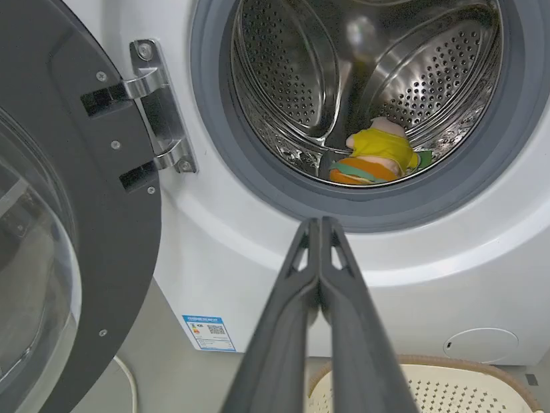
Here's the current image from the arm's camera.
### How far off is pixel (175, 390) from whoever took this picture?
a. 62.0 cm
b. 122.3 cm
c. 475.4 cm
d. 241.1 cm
a. 62.0 cm

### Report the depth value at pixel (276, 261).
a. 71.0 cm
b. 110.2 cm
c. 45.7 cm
c. 45.7 cm

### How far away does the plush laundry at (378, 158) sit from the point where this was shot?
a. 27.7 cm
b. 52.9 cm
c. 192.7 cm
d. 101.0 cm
b. 52.9 cm

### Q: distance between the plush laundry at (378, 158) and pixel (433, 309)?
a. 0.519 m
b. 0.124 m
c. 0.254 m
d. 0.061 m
c. 0.254 m

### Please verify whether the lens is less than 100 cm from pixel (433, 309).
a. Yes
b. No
a. Yes

